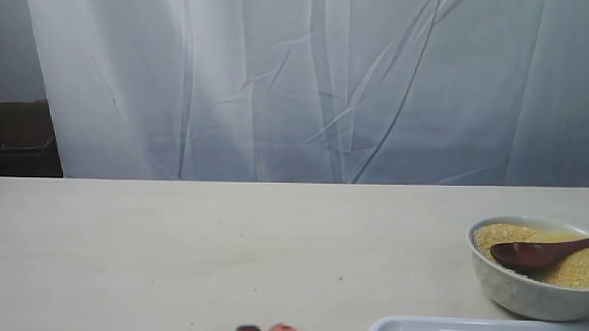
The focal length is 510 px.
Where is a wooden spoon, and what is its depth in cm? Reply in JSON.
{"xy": [538, 253], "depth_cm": 47.9}
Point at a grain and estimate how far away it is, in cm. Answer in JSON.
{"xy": [496, 236], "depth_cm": 50.2}
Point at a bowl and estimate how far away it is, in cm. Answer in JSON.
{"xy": [528, 295], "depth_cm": 42.7}
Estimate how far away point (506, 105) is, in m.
0.765
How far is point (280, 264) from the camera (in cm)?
53.9
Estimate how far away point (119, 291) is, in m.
0.496
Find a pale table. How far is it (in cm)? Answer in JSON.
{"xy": [118, 291], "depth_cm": 49.6}
